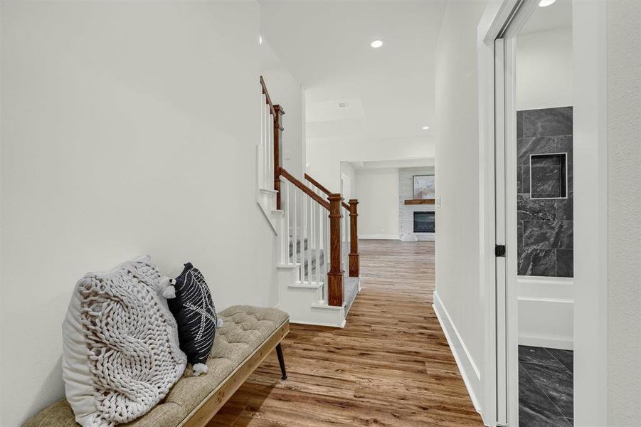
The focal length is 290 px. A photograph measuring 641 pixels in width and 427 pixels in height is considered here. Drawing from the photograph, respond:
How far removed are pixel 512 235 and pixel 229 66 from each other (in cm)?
215

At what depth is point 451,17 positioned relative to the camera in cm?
232

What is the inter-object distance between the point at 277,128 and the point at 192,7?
1551 mm

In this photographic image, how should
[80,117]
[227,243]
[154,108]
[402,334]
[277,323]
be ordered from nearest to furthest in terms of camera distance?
[80,117], [154,108], [277,323], [227,243], [402,334]

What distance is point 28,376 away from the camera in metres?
0.95

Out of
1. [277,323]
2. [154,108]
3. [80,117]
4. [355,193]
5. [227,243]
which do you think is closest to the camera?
[80,117]

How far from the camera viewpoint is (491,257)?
1.49m

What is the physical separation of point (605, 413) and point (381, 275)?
4.36m

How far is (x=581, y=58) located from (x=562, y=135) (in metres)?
2.54

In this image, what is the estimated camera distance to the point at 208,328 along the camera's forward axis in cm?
132

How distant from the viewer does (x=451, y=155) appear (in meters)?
2.35

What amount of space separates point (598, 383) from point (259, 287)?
2171 mm

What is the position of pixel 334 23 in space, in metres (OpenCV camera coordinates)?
(0.14, -1.81, 2.75)

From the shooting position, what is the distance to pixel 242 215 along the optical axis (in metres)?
2.26

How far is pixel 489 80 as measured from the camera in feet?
4.94

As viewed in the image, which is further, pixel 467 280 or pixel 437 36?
pixel 437 36

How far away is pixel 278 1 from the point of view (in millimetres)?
2467

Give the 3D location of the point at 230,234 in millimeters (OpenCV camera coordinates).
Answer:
(-657, 153, 2088)

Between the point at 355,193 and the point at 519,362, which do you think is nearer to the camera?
the point at 519,362

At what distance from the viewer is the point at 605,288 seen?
610 mm

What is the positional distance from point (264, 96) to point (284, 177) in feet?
2.58

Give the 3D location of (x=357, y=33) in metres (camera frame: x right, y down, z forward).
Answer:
(0.37, -1.81, 2.88)

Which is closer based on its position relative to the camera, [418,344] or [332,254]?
[418,344]
